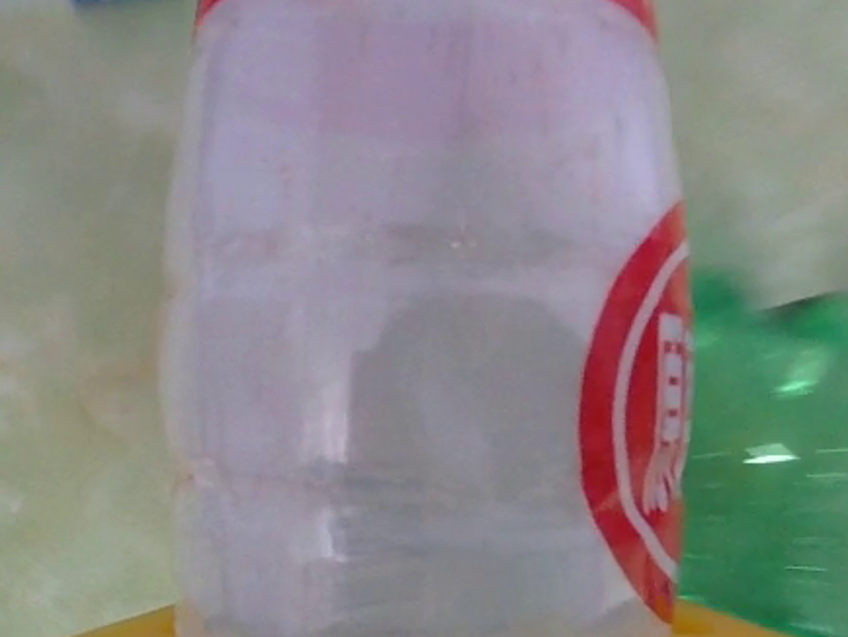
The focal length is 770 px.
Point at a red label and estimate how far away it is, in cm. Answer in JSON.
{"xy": [637, 378], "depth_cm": 6.2}
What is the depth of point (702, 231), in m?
0.199
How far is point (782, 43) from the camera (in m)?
0.212
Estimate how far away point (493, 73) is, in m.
0.062
